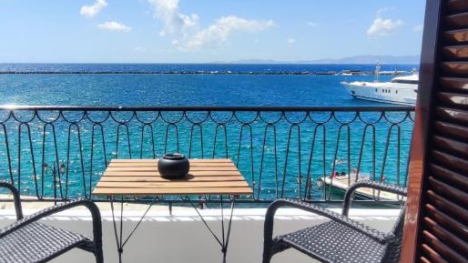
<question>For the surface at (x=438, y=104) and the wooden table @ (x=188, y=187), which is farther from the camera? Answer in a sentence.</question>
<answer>Between the surface at (x=438, y=104) and the wooden table @ (x=188, y=187), the more distant from the lens is the wooden table @ (x=188, y=187).</answer>
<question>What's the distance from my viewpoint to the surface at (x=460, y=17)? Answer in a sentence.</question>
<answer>The distance between the lens and the surface at (x=460, y=17) is 1.32 meters.</answer>
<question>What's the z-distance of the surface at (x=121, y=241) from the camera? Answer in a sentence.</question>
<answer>The depth of the surface at (x=121, y=241) is 2.07 meters.</answer>
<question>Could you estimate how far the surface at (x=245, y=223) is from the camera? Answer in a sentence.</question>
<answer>From the viewpoint of this photo, the surface at (x=245, y=223) is 2.09 meters away.</answer>
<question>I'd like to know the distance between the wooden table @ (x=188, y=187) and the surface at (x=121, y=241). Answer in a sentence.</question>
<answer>As the crow flies, the wooden table @ (x=188, y=187) to the surface at (x=121, y=241) is 0.45 meters.</answer>
